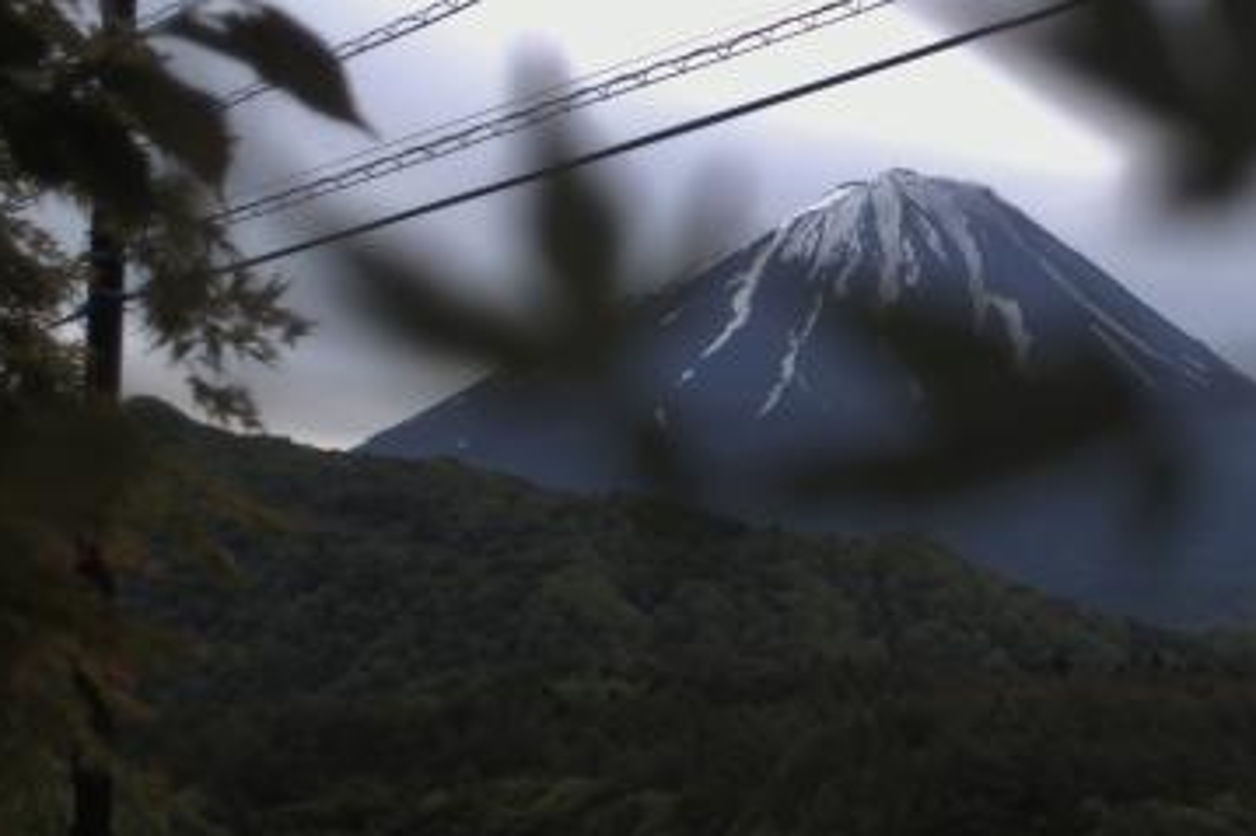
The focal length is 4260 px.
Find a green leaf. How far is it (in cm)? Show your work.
Location: (274, 54)
Endpoints: (187, 12), (365, 124)
Size in pixels = √((365 − 187)² + (124 − 12)²) = 210 px
Real size ≈ 9.0 cm
Distance from the camera = focal length × real size ÷ size in pixels = 4260 × 9.0 ÷ 210 = 182.6 cm
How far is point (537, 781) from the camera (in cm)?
237.9
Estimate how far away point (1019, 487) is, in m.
1.383
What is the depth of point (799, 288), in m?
1.388
